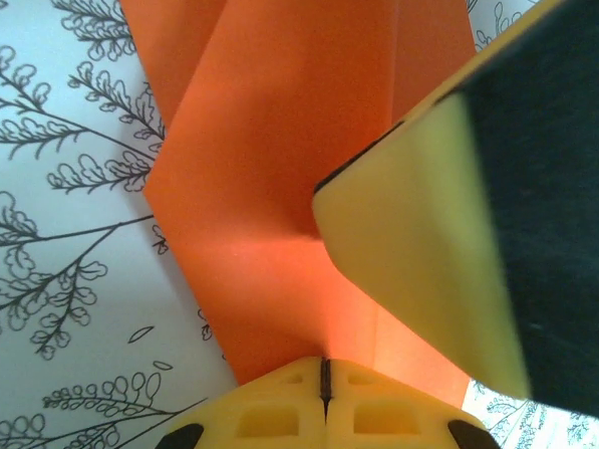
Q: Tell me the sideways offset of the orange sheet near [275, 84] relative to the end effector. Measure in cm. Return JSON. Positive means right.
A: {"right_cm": -1.1}
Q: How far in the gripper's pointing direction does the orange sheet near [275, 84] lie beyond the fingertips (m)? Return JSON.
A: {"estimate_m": 0.020}
